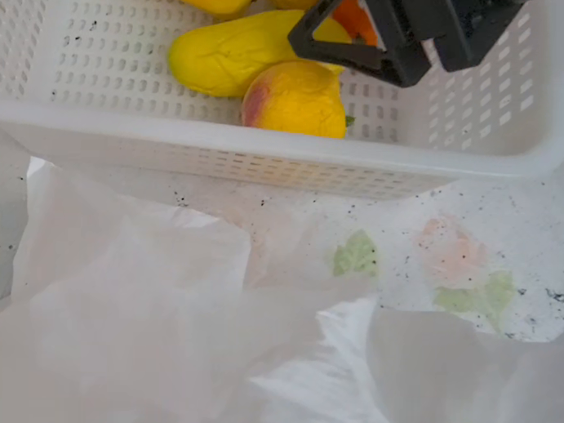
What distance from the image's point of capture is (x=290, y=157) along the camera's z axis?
29.9 cm

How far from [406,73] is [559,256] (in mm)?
188

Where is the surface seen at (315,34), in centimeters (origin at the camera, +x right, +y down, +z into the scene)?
(1.4, -9.8, 36.4)

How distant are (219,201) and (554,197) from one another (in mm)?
224

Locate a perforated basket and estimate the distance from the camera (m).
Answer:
(28, 10), 0.386 m

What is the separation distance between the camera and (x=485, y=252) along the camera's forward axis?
41.9cm

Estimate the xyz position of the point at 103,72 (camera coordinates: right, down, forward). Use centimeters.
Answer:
(-13.9, -10.2, 41.6)

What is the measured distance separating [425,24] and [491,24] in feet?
0.103

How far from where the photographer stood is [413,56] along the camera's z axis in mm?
309

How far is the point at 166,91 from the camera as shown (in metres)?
0.421

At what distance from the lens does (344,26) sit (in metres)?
0.366

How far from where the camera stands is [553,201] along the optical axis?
445mm

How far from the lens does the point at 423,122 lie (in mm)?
434

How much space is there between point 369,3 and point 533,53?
4.38 inches

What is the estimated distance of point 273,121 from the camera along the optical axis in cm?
35.9
